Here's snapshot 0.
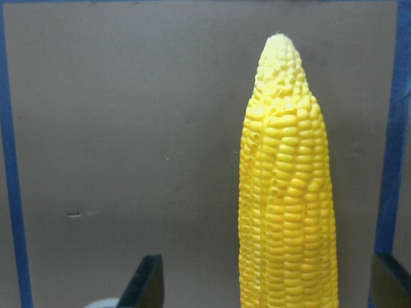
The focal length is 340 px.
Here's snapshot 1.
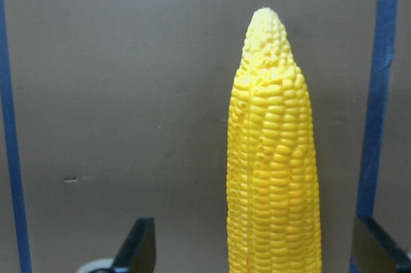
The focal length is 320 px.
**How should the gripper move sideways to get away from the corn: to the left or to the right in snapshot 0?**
left

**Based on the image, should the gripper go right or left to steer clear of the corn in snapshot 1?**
left

